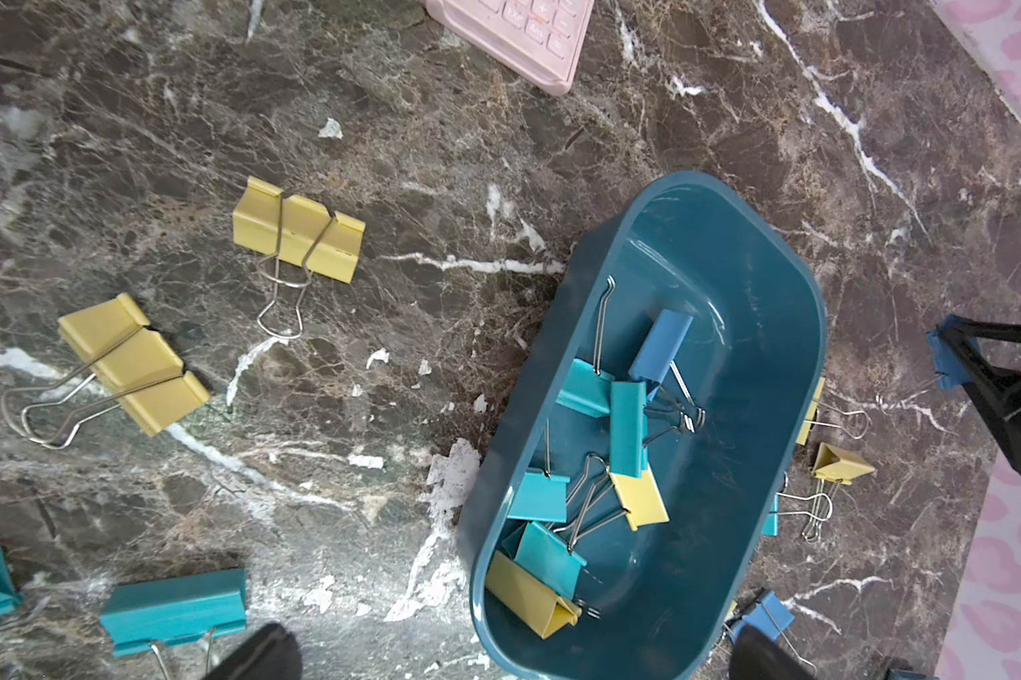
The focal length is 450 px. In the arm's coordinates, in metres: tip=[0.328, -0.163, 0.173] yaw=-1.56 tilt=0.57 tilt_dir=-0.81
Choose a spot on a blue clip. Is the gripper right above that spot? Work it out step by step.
Blue clip: pixel (169, 610)
Where the gripper would land: (381, 471)
Error right in the picture ≈ -0.091 m
Error up in the picture ≈ -0.044 m
Picture right, in the arm's axes = (cos(yaw), sin(yaw)) = (cos(-1.56), sin(-1.56)) = (0.011, -1.000)
Picture up, in the arm's axes = (-sin(yaw), cos(yaw)) = (1.000, 0.011)
Move = error right * picture right + error up * picture up = -0.091 * (0.011, -1.000) + (-0.044) * (1.000, 0.011) = (-0.045, 0.091) m
Goal = tip + move = (0.328, -0.163) + (-0.045, 0.091) = (0.283, -0.072) m
Distance to move = sqrt((-0.045)^2 + 0.091^2) = 0.102 m
Lined up (within 0.02 m)? 0.102 >= 0.02, so no
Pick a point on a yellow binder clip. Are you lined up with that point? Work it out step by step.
Yellow binder clip: pixel (125, 352)
Where the gripper would land: (381, 471)
Error right in the picture ≈ -0.099 m
Error up in the picture ≈ 0.059 m
Picture right, in the arm's axes = (cos(yaw), sin(yaw)) = (cos(-1.56), sin(-1.56)) = (0.011, -1.000)
Picture up, in the arm's axes = (-sin(yaw), cos(yaw)) = (1.000, 0.011)
Move = error right * picture right + error up * picture up = -0.099 * (0.011, -1.000) + 0.059 * (1.000, 0.011) = (0.058, 0.100) m
Goal = tip + move = (0.328, -0.163) + (0.058, 0.100) = (0.386, -0.063) m
Distance to move = sqrt(0.058^2 + 0.100^2) = 0.116 m
Lined up (within 0.02 m)? 0.116 >= 0.02, so no
